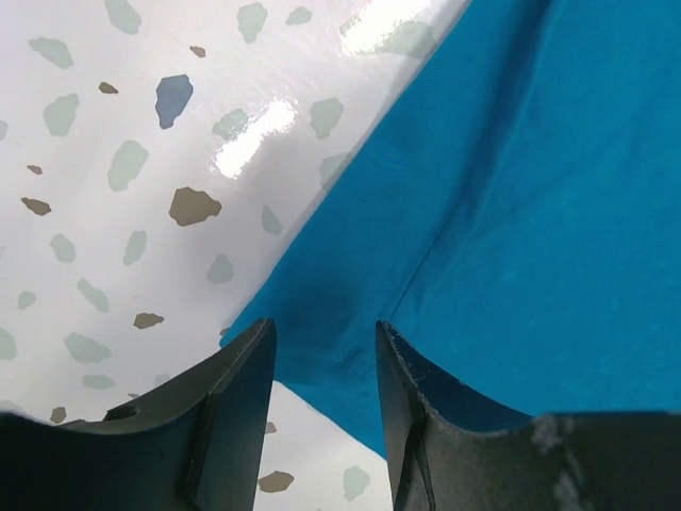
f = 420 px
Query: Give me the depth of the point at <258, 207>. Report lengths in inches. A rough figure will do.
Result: roughly 6in
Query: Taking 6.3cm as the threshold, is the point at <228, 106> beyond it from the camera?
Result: yes
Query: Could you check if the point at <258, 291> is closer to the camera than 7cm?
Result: no
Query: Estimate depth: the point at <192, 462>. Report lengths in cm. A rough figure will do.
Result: roughly 6cm
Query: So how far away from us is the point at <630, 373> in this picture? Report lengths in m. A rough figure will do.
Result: roughly 0.19m
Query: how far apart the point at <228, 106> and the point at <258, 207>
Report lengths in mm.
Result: roughly 37mm
